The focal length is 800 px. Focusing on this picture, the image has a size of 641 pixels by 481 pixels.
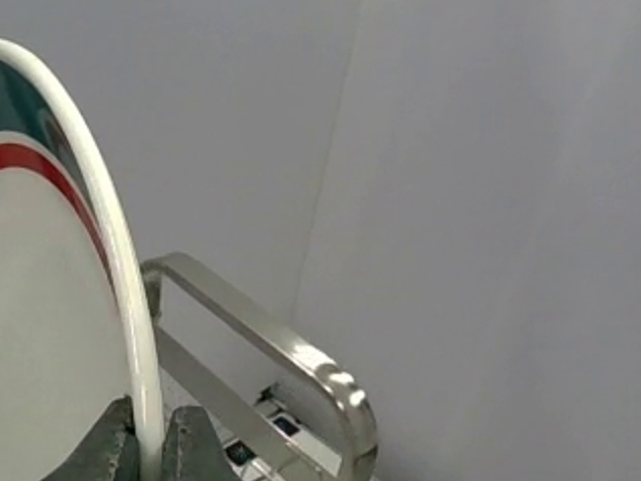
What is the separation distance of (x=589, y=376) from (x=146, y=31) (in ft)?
1.691

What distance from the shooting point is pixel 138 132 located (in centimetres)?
68.9

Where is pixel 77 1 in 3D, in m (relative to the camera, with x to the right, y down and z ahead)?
(-0.181, -0.178, 0.592)

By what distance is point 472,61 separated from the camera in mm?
782

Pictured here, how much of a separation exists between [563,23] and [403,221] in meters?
0.249

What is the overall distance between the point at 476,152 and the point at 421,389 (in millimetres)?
279

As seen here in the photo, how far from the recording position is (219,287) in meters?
0.468

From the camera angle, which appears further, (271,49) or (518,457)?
(518,457)

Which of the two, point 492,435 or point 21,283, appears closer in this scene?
point 21,283

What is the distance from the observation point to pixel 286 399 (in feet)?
3.479

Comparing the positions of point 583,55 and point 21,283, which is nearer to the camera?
point 21,283

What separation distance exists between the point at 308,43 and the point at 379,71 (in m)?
0.084

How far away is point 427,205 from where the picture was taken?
2.798 feet

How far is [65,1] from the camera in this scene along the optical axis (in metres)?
0.584

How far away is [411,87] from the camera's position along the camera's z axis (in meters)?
0.830

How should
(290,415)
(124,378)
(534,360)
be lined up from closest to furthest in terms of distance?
(124,378)
(534,360)
(290,415)

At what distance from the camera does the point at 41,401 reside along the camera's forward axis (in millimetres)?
214

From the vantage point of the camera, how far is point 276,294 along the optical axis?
0.963 meters

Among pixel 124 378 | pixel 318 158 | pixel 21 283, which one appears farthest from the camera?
pixel 318 158

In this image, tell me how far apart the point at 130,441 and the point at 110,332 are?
0.258 feet

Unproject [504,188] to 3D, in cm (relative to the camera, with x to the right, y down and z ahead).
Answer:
(17.0, -4.6, 79.6)

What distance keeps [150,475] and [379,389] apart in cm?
86.1

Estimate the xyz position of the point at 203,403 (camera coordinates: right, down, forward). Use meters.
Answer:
(-0.072, 0.100, 0.479)
